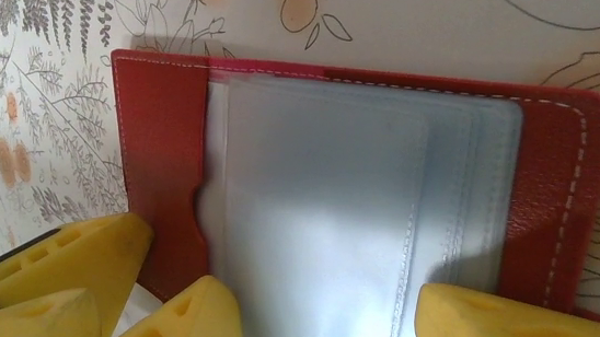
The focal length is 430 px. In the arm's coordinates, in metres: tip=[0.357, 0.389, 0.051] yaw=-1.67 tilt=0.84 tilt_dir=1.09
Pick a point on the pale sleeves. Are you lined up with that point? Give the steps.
Pale sleeves: pixel (337, 209)
Spot straight below the gripper: (330, 266)
Error right in the image ≈ 0.001 m
Error up in the image ≈ 0.016 m
Image right, in the arm's axes = (cos(yaw), sin(yaw)) = (cos(-1.67), sin(-1.67)) = (-0.099, -0.995)
Image up, in the arm's axes = (-sin(yaw), cos(yaw)) = (0.995, -0.099)
Move = error right * image right + error up * image up = 0.001 * (-0.099, -0.995) + 0.016 * (0.995, -0.099) = (0.016, -0.003) m
New position = tip + move = (0.357, 0.389) + (0.016, -0.003) = (0.373, 0.386) m
Distance to move = sqrt(0.016^2 + (-0.003)^2) = 0.016 m
Lined up (within 0.02 m)? 0.016 < 0.02, so yes
